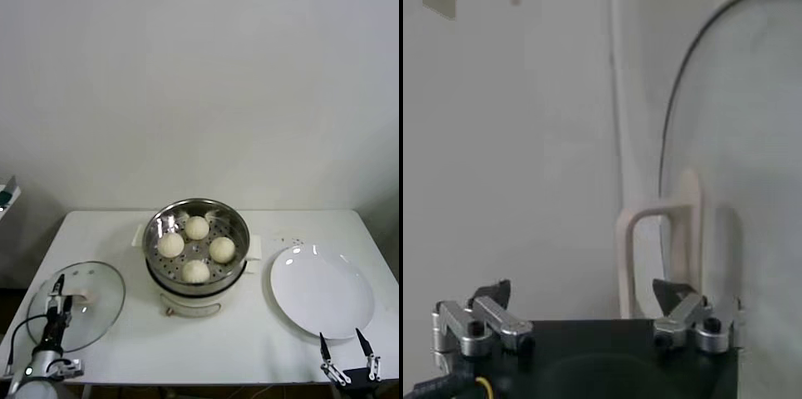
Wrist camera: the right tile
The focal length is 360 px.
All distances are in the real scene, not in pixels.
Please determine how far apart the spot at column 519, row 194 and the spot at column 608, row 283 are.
approx 225 millimeters
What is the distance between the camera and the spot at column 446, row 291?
Close to 612 millimeters.
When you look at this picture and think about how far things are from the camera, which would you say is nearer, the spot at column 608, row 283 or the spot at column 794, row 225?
The spot at column 794, row 225 is in front.
